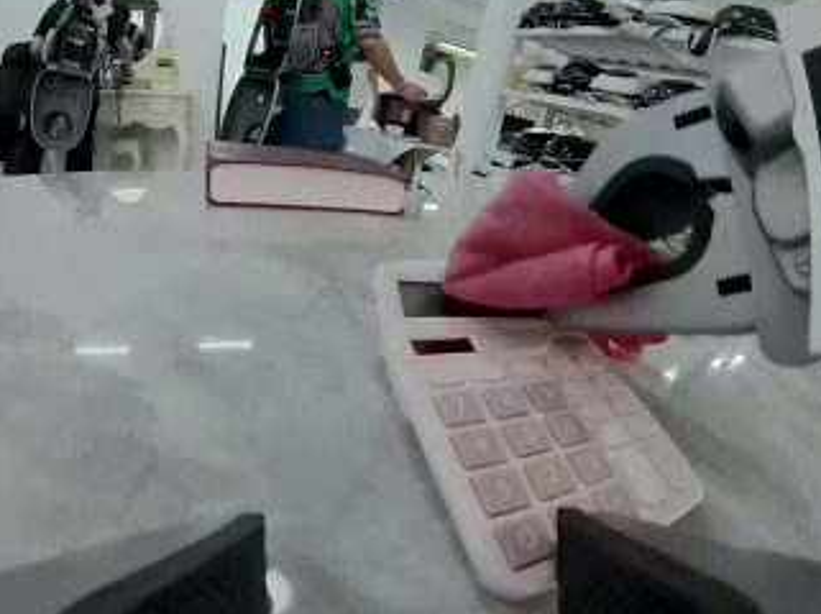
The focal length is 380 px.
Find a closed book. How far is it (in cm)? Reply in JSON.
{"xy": [313, 177], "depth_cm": 38.2}
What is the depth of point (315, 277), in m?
0.260
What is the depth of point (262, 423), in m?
0.142
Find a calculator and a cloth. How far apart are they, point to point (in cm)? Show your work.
Calculator: pixel (546, 436), depth ≈ 14.1 cm
Cloth: pixel (546, 251), depth ≈ 15.7 cm
Difference across the image ≈ 7.4 cm
Depth difference = 15.7 - 14.1 = 1.6 cm
Straight-line distance = √(difference across the image² + depth difference²) = √(7.4² + 1.6²) = 7.6 cm
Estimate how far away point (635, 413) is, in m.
0.161
